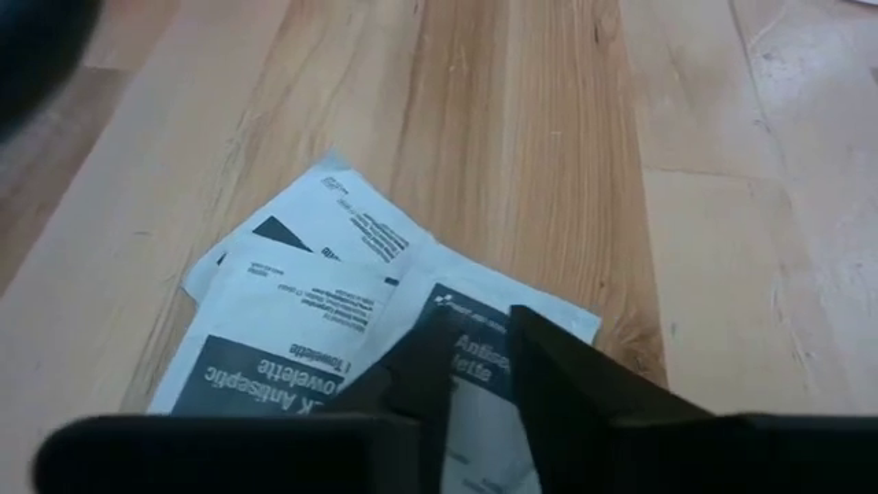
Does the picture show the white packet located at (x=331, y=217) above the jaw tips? Yes.
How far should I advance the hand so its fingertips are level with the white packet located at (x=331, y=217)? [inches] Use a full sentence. In the gripper's forward direction, the gap from the tips to the white packet located at (x=331, y=217) measures 1.1 in.
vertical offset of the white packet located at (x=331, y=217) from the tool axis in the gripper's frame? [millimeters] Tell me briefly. It's 21 mm up.
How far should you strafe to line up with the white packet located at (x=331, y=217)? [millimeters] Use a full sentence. Measured sideways from the fingers, the position of the white packet located at (x=331, y=217) is 42 mm left.
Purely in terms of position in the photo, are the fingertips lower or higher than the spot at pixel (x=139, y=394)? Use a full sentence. In the photo, the fingertips appear higher than the spot at pixel (x=139, y=394).
